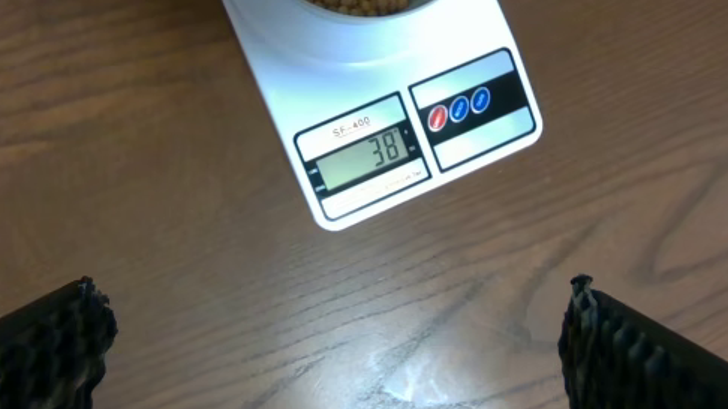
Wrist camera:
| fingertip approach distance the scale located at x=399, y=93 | 19.9cm |
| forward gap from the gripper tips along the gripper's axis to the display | 18.4cm |
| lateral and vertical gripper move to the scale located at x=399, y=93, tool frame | right 3.4cm, then down 2.7cm |
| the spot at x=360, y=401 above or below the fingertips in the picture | below |
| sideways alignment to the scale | right 3.4cm |
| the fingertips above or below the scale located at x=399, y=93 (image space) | below |
